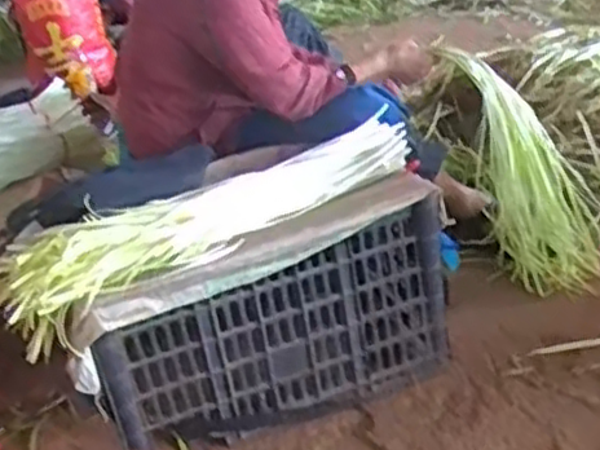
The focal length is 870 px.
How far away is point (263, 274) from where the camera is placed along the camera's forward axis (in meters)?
1.162

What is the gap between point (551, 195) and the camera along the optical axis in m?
1.535

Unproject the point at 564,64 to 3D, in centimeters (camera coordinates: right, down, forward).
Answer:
(61.0, -37.2, 199.7)

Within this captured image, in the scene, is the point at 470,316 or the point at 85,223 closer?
the point at 85,223

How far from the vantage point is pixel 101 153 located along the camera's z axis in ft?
6.596

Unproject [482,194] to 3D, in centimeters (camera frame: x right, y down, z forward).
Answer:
(34.1, -5.7, 161.4)

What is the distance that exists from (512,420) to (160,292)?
0.503 metres

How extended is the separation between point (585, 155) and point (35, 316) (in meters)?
1.188

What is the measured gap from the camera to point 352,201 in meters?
1.259

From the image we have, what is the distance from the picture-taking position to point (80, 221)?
111.6 centimetres

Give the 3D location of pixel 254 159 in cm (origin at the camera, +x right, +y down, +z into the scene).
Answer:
(-7.1, -10.2, 136.7)

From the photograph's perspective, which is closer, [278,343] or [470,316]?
[278,343]

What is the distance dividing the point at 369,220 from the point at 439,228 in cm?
11.5

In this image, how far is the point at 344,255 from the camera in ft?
3.933

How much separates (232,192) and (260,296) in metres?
0.156

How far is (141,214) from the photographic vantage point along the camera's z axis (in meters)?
1.164

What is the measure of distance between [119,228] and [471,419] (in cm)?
54.3

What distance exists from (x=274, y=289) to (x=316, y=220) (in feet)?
0.372

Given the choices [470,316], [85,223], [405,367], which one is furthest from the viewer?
[470,316]

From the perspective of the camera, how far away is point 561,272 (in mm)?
1509

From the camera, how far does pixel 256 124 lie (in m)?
1.415

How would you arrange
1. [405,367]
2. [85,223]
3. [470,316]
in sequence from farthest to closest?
[470,316] → [405,367] → [85,223]

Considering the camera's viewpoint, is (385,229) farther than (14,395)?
No
